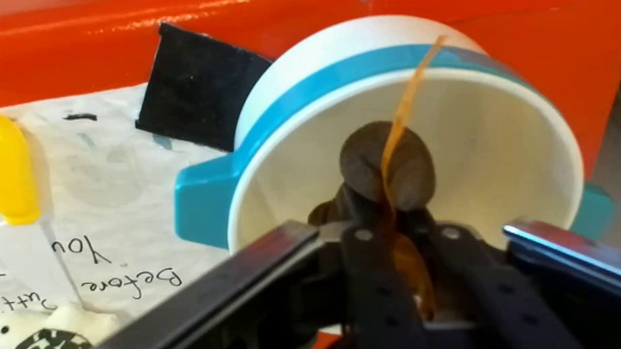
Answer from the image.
i need the depth for the plush toy at [389, 164]
5.9 in

depth of the paper sheet at [114, 204]
9.0 in

does the camera sit more than 2 in from the surface at [488, 296]
(yes/no)
yes

